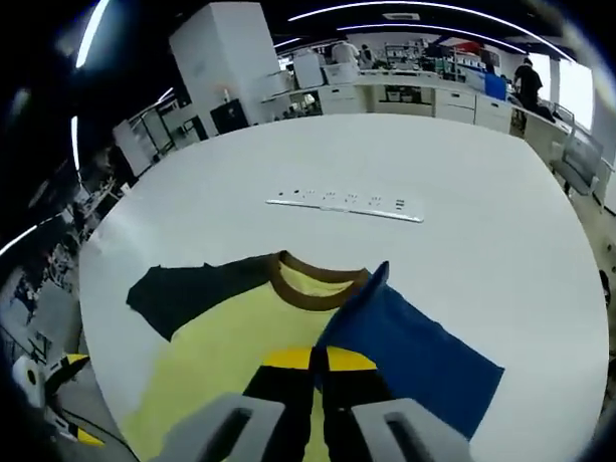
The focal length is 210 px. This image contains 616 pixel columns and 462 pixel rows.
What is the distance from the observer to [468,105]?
50.84 inches

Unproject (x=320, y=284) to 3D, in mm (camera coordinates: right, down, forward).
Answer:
(15, 67, 257)

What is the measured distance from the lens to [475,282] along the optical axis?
200 millimetres

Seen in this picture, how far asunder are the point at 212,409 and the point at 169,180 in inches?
41.61

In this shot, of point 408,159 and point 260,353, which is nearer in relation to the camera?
point 260,353

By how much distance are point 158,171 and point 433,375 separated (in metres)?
1.610

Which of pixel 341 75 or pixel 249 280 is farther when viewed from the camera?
pixel 341 75

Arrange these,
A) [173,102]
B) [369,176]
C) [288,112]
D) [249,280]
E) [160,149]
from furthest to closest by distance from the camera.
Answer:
[160,149] → [173,102] → [288,112] → [369,176] → [249,280]

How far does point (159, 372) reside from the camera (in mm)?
205

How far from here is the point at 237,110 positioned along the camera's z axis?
2162 millimetres

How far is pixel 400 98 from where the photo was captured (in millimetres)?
3555

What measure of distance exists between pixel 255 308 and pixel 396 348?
0.176 m

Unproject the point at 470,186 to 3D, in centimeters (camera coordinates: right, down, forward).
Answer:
(32.0, -9.6, 32.4)

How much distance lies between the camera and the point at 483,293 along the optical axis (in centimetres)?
18.6

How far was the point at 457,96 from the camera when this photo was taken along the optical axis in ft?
4.265

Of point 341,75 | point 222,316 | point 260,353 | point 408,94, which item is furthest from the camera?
point 408,94

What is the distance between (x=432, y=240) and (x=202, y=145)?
1.334 meters

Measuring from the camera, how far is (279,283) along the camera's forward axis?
272mm

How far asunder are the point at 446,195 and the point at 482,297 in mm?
205

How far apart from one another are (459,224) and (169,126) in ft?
22.128

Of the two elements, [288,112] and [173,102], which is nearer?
[288,112]

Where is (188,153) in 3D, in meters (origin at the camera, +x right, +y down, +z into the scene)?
(-0.760, -0.509, 1.134)

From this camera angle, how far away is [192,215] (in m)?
0.491
